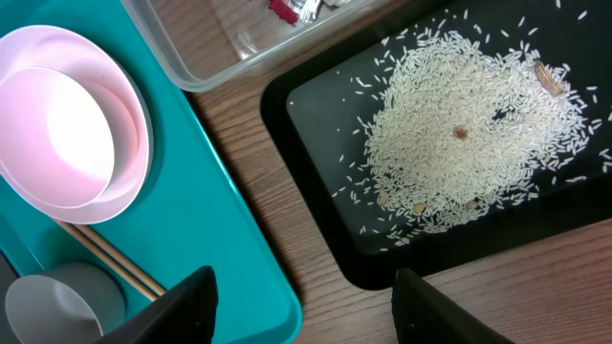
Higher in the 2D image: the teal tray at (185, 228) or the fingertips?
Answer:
The teal tray at (185, 228) is higher in the 2D image.
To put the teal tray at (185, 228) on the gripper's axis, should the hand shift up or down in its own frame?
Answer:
In the end effector's frame, pointing straight at the teal tray at (185, 228) requires the gripper to move down.
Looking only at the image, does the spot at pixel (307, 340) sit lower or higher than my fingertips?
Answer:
The spot at pixel (307, 340) is lower in the image.
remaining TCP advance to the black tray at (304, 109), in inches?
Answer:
The axial distance from the jaws to the black tray at (304, 109) is 7.6 inches.
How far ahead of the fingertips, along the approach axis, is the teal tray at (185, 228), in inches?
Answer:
Along the gripper's pointing direction, the teal tray at (185, 228) lies ahead of the fingertips by 7.6 inches.
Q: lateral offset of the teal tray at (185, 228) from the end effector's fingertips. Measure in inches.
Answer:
Laterally, the teal tray at (185, 228) lies away from the gripper tips by 4.8 inches to the left.
